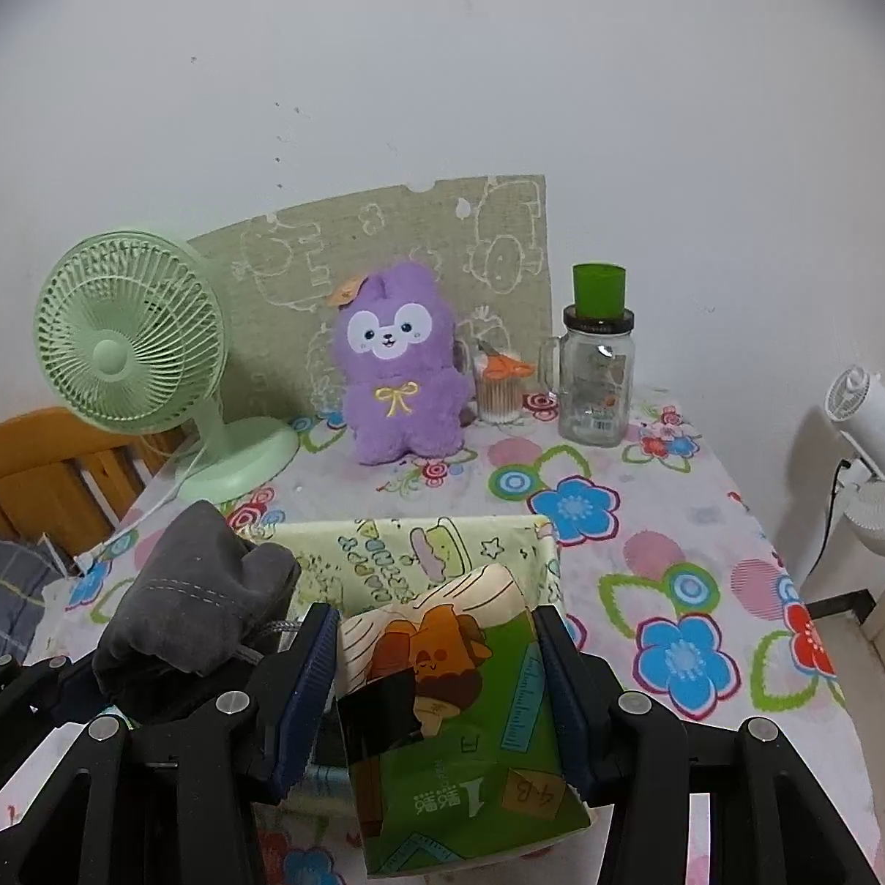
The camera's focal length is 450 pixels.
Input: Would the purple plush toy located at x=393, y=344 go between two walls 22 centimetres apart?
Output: yes
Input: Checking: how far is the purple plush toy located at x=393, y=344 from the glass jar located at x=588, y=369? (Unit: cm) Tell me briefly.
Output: Around 19.8 centimetres.
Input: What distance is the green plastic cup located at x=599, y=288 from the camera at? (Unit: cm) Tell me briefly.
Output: The camera is 36.4 centimetres from the green plastic cup located at x=599, y=288.
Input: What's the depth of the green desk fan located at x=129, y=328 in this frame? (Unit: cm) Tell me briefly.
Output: It's roughly 30.5 centimetres from the lens.
